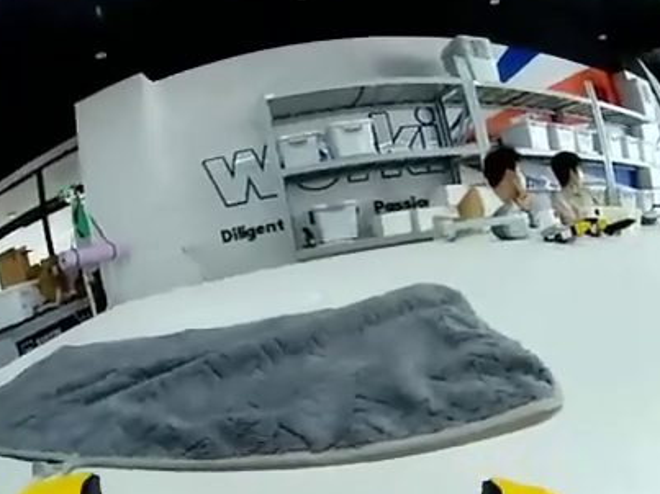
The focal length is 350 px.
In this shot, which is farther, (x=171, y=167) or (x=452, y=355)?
(x=171, y=167)

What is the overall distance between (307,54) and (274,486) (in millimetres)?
3224

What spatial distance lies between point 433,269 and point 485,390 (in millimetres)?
495

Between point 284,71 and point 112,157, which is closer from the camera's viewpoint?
point 112,157

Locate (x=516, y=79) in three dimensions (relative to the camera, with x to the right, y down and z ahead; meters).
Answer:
(1.995, -1.893, 3.011)

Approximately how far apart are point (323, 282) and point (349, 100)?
223.7cm

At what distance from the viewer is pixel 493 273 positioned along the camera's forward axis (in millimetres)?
551

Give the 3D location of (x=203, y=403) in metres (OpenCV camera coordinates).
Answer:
(-0.096, 0.117, 0.230)

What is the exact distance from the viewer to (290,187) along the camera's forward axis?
280.1cm

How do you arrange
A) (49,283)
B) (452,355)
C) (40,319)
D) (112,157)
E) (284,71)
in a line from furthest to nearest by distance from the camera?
(284,71), (112,157), (49,283), (40,319), (452,355)

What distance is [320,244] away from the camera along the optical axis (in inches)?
96.97

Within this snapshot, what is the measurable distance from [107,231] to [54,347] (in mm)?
2246

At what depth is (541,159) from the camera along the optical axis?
262.8 centimetres

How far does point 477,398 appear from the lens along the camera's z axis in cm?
18.7

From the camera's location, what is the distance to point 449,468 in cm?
13.9

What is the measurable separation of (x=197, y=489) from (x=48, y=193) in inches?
165.20

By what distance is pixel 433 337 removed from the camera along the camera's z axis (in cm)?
29.9

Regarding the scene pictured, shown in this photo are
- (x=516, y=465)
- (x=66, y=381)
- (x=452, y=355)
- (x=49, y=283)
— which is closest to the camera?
(x=516, y=465)

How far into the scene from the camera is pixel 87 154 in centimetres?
238.9

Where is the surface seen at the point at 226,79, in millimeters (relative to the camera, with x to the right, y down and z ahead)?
(-842, -1529, 2719)

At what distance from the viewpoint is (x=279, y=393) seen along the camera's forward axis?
23.7 cm

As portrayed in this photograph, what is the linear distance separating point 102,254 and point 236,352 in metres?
2.405

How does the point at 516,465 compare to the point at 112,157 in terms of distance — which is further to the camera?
the point at 112,157
